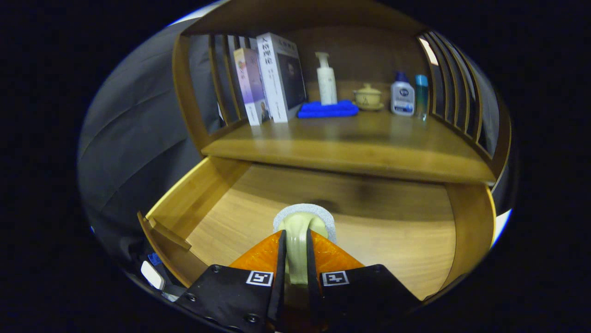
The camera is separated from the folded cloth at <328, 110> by 0.306 m.
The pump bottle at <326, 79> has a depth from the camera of 0.297 m.
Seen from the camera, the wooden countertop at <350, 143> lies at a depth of 0.196 m.
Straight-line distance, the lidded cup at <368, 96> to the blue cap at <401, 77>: 0.116 m.
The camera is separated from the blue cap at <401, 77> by 0.219 m.
